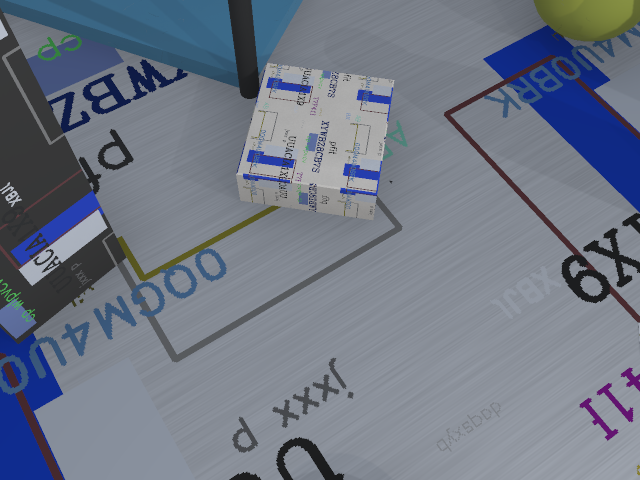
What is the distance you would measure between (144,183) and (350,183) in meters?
0.123

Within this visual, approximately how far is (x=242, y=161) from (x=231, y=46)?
4.01 inches

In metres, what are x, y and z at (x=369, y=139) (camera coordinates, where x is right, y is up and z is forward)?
(0.028, 0.056, 0.387)

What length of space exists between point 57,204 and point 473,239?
21.9cm

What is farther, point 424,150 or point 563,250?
point 424,150

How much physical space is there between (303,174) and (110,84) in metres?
0.154

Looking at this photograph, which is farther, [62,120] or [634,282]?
[62,120]

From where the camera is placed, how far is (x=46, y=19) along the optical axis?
0.458 metres

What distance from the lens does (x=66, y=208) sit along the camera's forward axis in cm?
31.5

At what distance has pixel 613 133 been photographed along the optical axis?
426 millimetres

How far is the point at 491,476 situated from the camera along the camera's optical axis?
1.072 feet

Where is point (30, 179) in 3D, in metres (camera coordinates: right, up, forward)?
(-0.119, 0.025, 0.286)

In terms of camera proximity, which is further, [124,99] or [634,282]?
[124,99]

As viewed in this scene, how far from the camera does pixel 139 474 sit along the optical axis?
32.5 centimetres

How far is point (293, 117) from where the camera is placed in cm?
39.3

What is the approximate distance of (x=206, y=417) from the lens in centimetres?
33.9

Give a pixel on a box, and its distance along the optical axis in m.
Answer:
(316,141), 0.385 m

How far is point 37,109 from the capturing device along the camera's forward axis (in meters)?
0.265
